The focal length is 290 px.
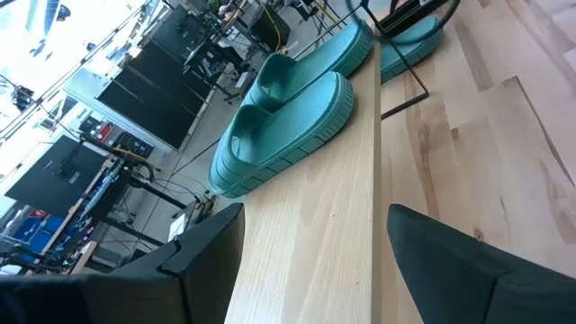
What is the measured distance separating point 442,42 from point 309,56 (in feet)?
0.85

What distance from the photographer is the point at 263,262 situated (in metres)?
0.28

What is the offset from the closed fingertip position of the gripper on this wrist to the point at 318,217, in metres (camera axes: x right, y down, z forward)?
(0.014, 0.026, 0.146)

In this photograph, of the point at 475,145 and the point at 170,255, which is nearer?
the point at 170,255

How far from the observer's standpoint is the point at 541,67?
34.7 centimetres

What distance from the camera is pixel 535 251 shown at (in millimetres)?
255

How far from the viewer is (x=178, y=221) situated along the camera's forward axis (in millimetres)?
3330

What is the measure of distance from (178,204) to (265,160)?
11.083 feet

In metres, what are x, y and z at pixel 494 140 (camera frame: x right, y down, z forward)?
(0.239, -0.029, 0.338)

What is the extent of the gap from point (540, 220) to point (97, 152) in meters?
3.29

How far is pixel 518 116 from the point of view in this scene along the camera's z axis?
0.33 m

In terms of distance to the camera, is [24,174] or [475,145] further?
[24,174]

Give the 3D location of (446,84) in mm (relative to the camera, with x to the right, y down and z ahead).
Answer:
(239, -125, 444)

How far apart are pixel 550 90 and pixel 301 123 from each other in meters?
0.28

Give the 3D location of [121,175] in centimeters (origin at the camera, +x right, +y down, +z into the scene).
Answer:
(-163.1, 9.3, 280.2)

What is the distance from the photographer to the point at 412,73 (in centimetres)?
48.5

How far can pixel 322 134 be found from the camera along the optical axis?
11.79 inches

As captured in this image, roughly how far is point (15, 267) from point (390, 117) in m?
3.54

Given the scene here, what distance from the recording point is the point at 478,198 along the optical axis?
317 millimetres

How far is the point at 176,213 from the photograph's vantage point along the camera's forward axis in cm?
352.2

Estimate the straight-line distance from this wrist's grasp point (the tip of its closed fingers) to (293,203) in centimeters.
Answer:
18.5

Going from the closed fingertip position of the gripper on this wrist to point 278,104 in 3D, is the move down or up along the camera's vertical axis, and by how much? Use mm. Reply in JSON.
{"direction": "up", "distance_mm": 101}

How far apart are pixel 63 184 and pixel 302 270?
314.4 centimetres

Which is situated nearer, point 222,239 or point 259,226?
point 222,239

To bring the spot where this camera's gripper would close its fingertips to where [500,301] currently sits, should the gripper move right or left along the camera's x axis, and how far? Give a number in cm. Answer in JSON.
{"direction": "right", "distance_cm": 3.1}

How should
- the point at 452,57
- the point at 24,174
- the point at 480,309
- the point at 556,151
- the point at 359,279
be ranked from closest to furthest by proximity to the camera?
the point at 480,309, the point at 359,279, the point at 556,151, the point at 452,57, the point at 24,174

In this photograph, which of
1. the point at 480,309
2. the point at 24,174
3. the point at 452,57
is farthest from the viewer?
the point at 24,174
